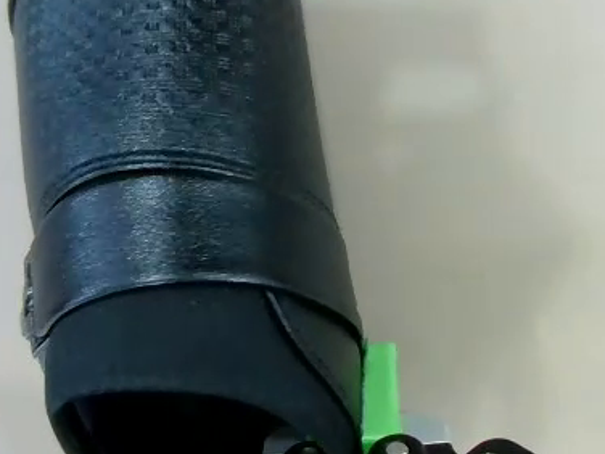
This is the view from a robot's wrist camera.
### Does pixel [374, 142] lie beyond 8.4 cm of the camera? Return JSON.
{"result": true}

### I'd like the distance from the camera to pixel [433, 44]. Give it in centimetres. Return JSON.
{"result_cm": 17.4}

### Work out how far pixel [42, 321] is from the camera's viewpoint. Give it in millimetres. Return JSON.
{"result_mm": 102}

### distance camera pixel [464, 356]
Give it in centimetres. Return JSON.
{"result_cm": 20.2}

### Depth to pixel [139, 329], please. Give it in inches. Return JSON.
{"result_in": 3.7}

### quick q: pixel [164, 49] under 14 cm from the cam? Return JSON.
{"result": true}

